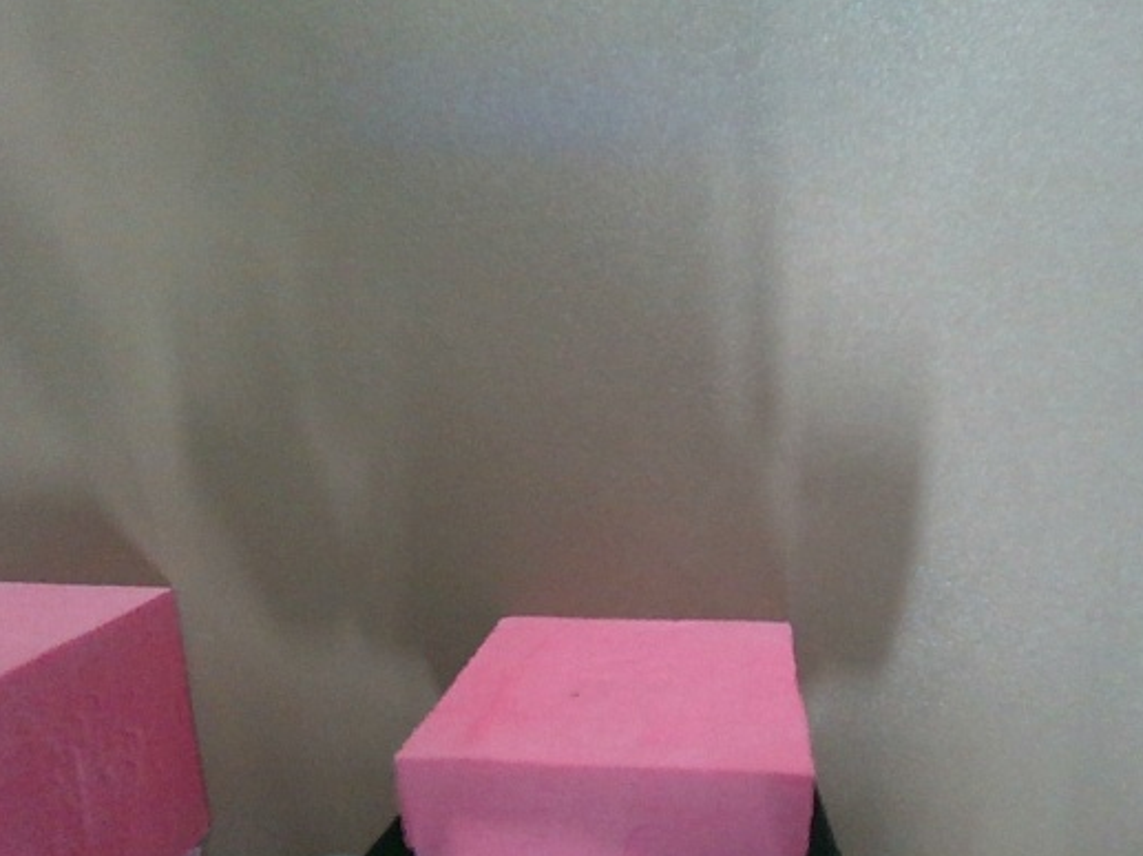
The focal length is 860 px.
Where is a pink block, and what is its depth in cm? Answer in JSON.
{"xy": [606, 786], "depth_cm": 11.9}
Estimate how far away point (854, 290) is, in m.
0.157
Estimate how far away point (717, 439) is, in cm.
16.6
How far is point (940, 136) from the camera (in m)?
0.149
